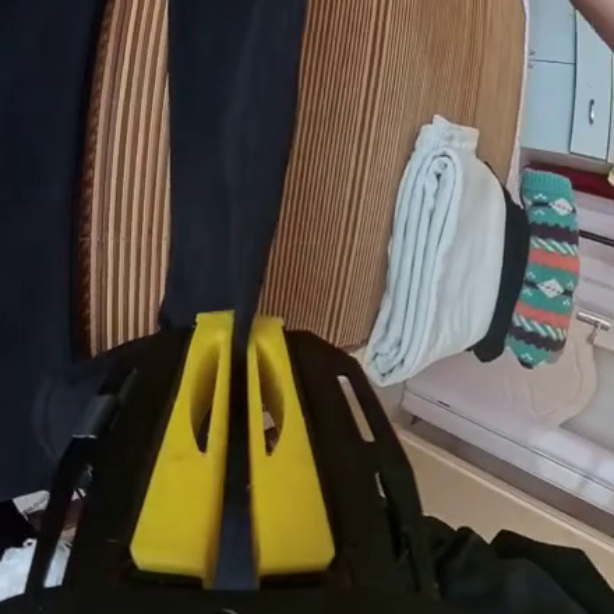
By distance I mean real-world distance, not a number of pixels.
1. What is the distance between pixel [320, 196] and pixel [443, 177], measured point to point? A rough figure will do.
roughly 20 centimeters
2. Give me the depth of pixel [168, 95]. A rough figure will do.
roughly 23 centimeters
3. So is pixel [443, 177] further from the camera than 40 centimeters, would you say?
yes
4. I need the actual distance from pixel [510, 299] to pixel [168, 95], not the on-screen one. A rough figure will do.
roughly 66 centimeters
5. i need the depth for pixel [542, 215]
A rough figure will do.
roughly 62 centimeters
6. Using depth, how far is pixel [542, 215] from pixel [331, 325]? A rough figure will do.
roughly 45 centimeters
7. How far does pixel [510, 299] lie from the point of view of this shot? A rough figure will do.
roughly 68 centimeters
